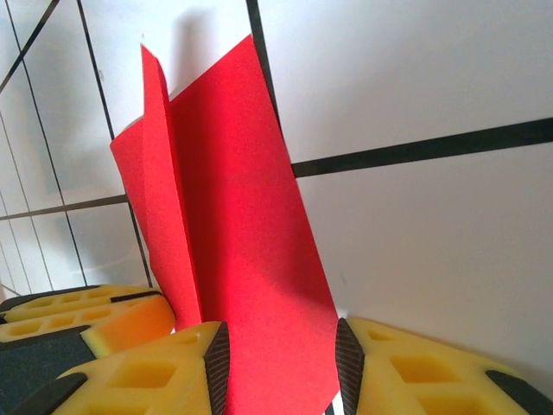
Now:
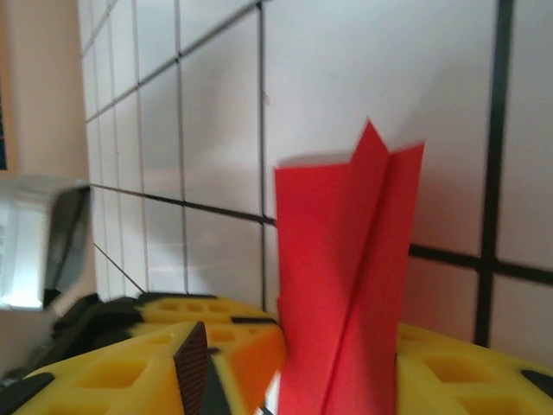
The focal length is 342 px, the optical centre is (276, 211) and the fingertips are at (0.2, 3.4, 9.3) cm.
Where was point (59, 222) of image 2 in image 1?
out of view
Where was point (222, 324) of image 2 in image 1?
[99, 306]
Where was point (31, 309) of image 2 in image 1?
out of view
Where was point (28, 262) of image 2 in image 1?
out of view
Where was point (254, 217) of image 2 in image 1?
[122, 197]
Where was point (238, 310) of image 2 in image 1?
[121, 291]
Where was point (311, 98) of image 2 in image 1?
[131, 61]
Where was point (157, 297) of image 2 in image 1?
[29, 299]
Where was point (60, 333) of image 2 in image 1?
out of view
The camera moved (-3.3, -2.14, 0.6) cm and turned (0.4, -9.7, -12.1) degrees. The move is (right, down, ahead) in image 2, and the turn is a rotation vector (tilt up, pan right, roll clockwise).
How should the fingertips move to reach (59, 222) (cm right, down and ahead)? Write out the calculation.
Same point in image 1: out of view, so can't triangulate
Depth by eye ≈ 12.0 cm
Right of the camera = (x - centre x) × depth / focal length = (59 - 276) × 12.0 / 342 = -7.6 cm
Down from the camera = (y - centre y) × depth / focal length = (222 - 211) × 12.0 / 342 = 0.4 cm
Offset = (right, down, depth) - fingertips = (-7.6, 0.4, 12.0) - (0.2, 3.4, 9.3) = (-7.8, -3.0, 2.7) cm
Would closing now pinch that exact spot? no
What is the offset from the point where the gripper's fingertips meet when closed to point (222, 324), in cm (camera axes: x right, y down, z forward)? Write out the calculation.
Same point in image 1: (99, 306)
Lens distortion: small
With the camera's turn undone = (99, 306) rotated by (-0.4, 9.7, 12.1) degrees = (152, 271)
Parallax in x = 152 - 222 = -70 px
Pixels from centre = 152 - 276 = -124 px
Depth = (focal length × move right - pixels from centre × move ahead) / parallax = (342 × (-3.3) - (-124) × 0.6) / (-70) = (-1128.6 - (-74.4)) / (-70) = -1054.2 / (-70) = 15.1 cm
Right of the camera = (x - centre x) × depth / focal length = (222 - 276) × 15.1 / 342 = -2.4 cm
Down from the camera = (y - centre y) × depth / focal length = (324 - 211) × 15.1 / 342 = 5.0 cm
Offset = (right, down, depth) - fingertips = (-2.4, 5.0, 15.1) - (0.2, 3.4, 9.3) = (-2.6, 1.6, 5.8) cm
Would closing now pinch that exact spot? no
